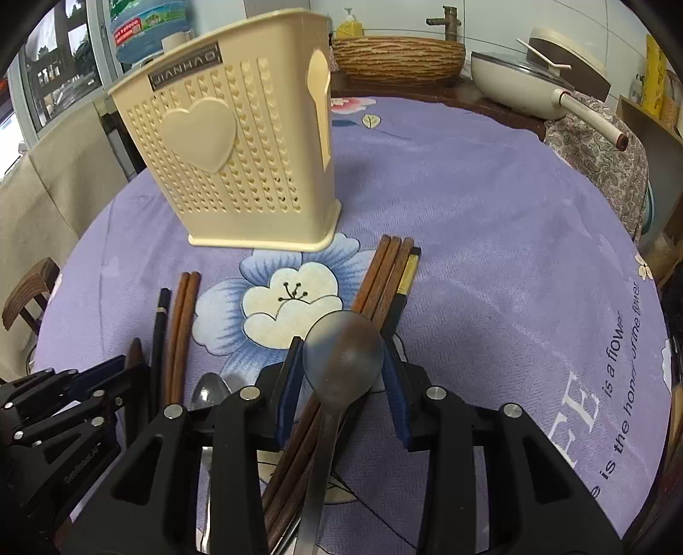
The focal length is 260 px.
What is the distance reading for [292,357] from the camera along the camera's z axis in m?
0.10

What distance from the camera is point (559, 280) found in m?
0.14

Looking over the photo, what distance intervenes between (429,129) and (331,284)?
287mm

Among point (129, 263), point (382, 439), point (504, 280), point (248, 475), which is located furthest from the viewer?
point (129, 263)

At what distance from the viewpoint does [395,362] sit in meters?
0.10

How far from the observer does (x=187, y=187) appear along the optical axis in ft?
0.52

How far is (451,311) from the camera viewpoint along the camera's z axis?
0.474 feet

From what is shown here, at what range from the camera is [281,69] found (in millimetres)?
88

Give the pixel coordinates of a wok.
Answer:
(517, 81)

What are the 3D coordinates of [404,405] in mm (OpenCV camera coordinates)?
(20, 41, 74)

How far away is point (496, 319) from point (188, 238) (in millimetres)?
247

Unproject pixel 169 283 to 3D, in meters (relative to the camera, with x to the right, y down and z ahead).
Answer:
(-0.140, 0.007, 0.181)

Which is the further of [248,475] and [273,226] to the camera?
[273,226]

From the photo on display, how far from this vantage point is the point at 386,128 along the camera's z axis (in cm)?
31.9

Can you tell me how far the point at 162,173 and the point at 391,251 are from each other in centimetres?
17.3

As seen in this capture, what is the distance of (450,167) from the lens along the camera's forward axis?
23.8 cm

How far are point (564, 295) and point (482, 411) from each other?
5.14 inches

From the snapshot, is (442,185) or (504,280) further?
(442,185)
